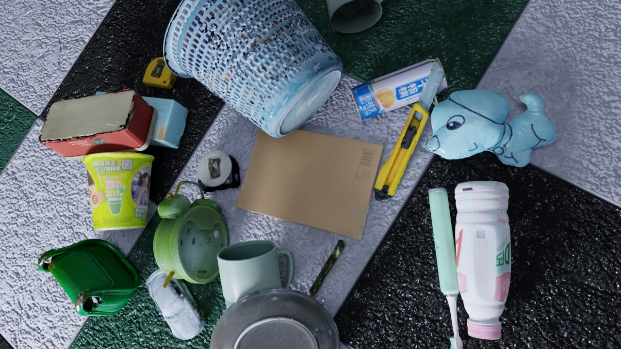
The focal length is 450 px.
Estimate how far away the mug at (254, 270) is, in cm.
64.3
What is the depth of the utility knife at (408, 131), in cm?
64.0
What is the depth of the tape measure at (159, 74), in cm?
81.3
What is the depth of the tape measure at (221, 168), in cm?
73.3
